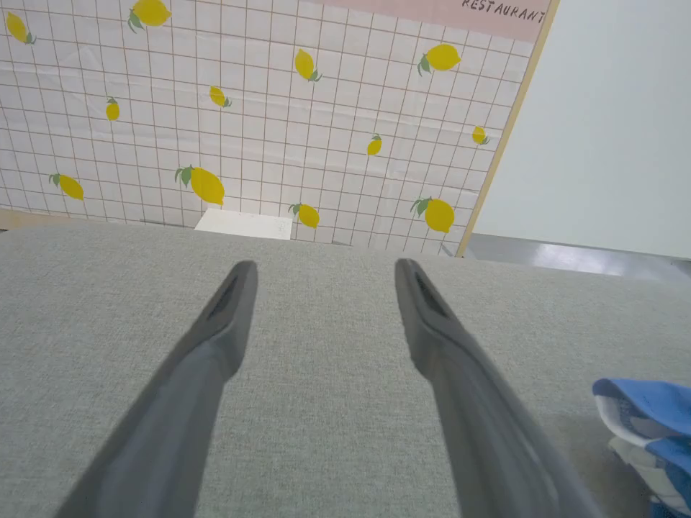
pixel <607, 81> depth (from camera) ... 938 mm
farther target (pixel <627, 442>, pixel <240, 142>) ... Pixel <240, 142>
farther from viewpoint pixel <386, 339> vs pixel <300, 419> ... Pixel <386, 339>
